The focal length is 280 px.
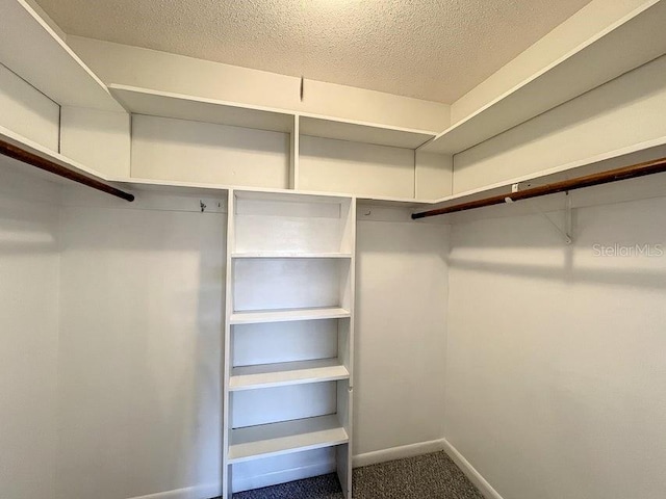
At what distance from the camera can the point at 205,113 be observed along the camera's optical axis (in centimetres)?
157

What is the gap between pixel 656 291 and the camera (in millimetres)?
1034

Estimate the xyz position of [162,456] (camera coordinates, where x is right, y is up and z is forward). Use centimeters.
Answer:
(-102, -124, 166)

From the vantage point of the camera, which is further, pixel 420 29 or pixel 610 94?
pixel 420 29

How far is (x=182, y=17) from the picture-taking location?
53.0 inches

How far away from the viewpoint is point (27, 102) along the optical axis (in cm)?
123

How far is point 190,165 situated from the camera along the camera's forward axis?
1.68m

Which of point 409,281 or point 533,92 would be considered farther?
point 409,281

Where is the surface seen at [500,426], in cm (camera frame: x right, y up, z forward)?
(102, -108, 169)

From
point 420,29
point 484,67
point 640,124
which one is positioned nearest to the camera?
point 640,124

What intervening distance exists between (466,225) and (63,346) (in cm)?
256

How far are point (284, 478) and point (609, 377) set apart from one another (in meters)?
1.92

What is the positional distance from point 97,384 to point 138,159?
4.23ft

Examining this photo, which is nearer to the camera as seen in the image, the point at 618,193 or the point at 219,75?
the point at 618,193

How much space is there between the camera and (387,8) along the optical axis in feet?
4.16

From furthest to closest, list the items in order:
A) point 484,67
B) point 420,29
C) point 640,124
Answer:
point 484,67 > point 420,29 > point 640,124

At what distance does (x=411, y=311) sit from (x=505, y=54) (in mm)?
1694

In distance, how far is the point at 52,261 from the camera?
1443 millimetres

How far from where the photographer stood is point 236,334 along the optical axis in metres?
1.75

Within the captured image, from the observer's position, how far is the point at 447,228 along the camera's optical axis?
2154mm

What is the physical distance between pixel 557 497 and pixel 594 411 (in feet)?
1.70

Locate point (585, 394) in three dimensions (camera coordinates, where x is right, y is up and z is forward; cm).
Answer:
(113, -65, 125)

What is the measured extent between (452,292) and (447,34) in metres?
1.62
